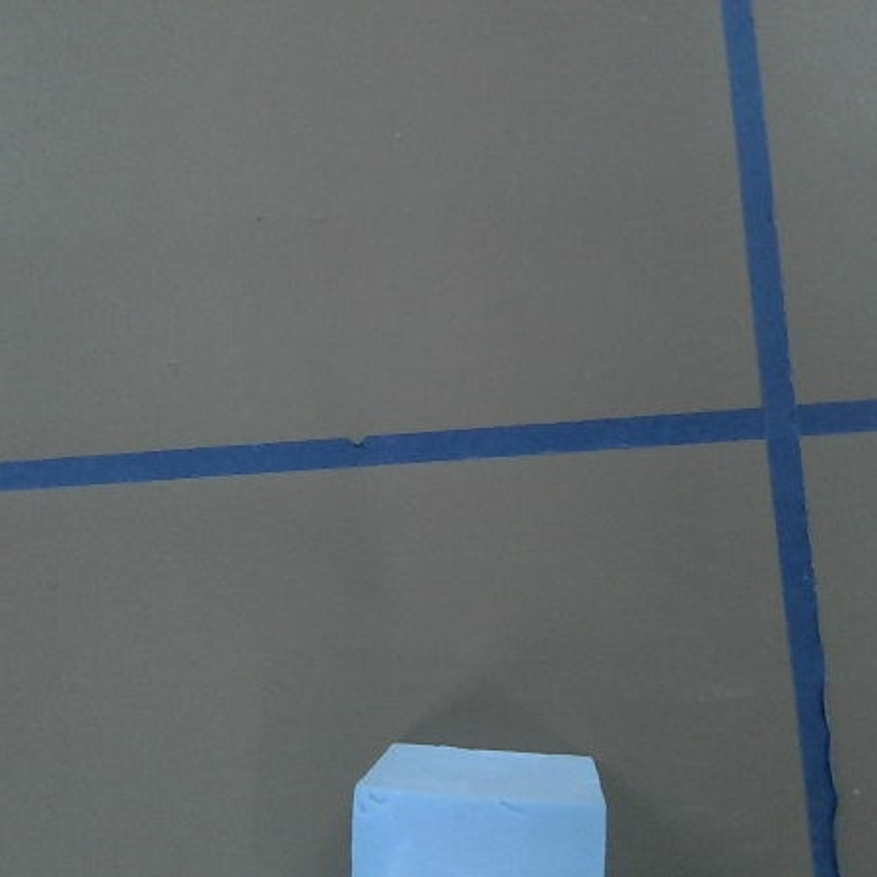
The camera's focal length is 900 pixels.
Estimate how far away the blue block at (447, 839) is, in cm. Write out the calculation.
Real size ≈ 6.1 cm
Opposite edges: (352, 839), (603, 839)
Size in the image = 603 - 352 = 251 px
Distance from the camera = focal length · real size / size in the image = 900 · 6.1 / 251 = 21.9 cm
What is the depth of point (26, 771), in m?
0.293
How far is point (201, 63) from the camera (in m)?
0.318
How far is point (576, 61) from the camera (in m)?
0.304
